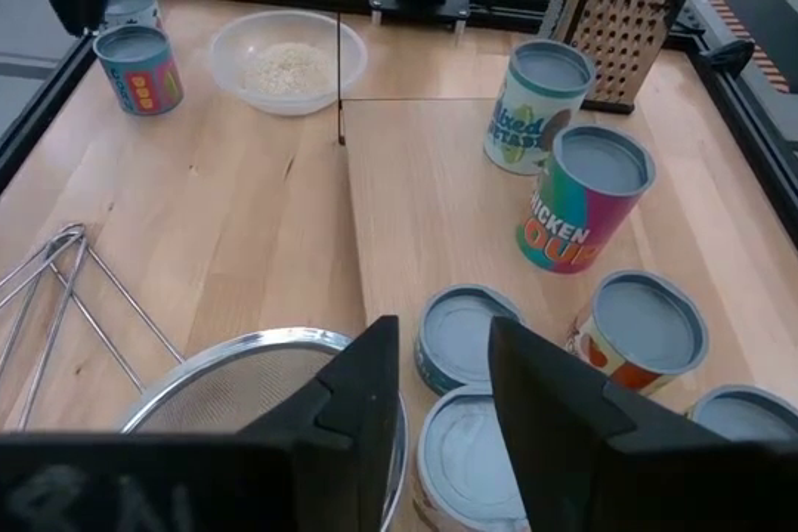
From the tips of the fingers, how far is it to the can at 550,73? Looks like 0.319 m.
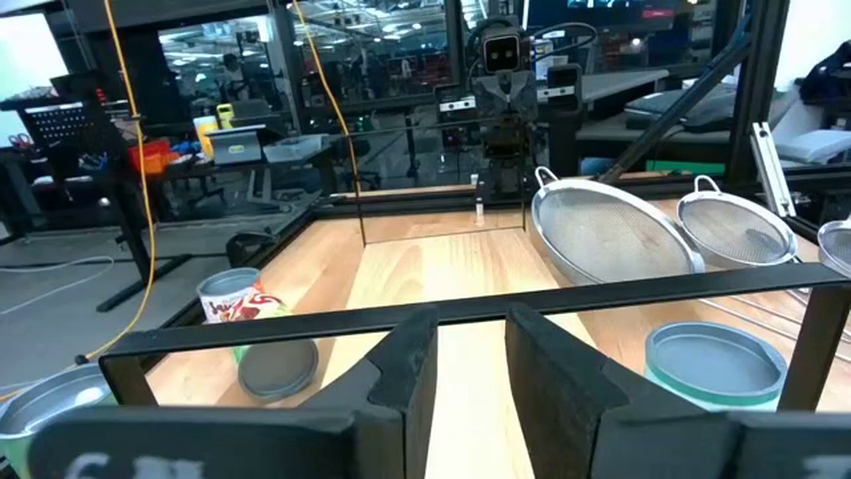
From the tips of the fingers, how far is it to the can at 75,387? Looks like 0.289 m.
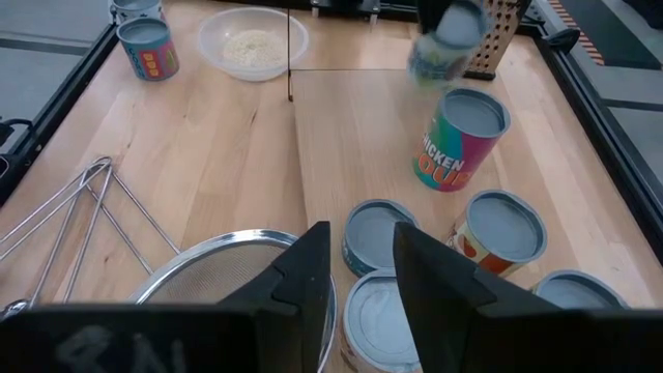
From the tips of the fingers, how far is it to the strainer at 222,263? Looks like 0.232 m.
